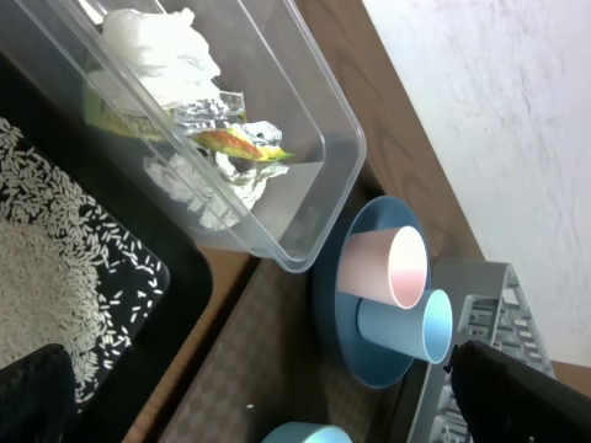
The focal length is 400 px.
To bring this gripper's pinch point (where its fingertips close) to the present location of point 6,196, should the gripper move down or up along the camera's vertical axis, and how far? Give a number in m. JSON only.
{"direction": "up", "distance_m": 0.048}

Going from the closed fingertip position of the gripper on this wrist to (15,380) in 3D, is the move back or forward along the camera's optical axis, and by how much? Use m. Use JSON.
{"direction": "back", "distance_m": 0.023}

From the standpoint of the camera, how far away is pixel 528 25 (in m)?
0.466

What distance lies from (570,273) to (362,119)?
0.548m

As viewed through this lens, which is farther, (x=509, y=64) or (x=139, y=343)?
(x=509, y=64)

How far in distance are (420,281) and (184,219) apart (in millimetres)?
245

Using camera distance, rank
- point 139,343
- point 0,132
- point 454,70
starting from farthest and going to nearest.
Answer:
point 454,70, point 139,343, point 0,132

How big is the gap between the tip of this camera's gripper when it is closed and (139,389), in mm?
189

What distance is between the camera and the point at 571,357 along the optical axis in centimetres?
101.7

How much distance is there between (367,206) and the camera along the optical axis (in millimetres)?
408

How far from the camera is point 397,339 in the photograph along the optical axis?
0.425 metres

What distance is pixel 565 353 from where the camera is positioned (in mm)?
1017

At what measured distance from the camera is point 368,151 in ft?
1.673

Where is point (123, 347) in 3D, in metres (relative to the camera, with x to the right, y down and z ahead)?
(-0.117, 0.086, 0.261)

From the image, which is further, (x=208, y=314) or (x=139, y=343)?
(x=208, y=314)

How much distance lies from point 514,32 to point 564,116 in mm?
136

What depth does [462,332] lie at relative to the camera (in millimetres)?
564

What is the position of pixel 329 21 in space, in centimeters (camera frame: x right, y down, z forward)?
(3.7, -22.5, 45.4)

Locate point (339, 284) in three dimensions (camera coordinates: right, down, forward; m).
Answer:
(0.042, 0.063, 0.404)

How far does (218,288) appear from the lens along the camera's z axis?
0.326 metres

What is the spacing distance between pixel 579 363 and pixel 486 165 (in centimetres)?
70.0

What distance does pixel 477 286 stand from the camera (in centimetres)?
60.0

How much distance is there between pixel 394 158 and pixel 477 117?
0.442 ft

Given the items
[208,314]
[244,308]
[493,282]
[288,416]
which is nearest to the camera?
[208,314]

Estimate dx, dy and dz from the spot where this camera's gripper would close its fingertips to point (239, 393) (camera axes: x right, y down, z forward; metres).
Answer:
(-0.039, 0.113, 0.244)

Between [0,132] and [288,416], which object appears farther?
[288,416]

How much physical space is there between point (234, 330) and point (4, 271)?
18.0 cm
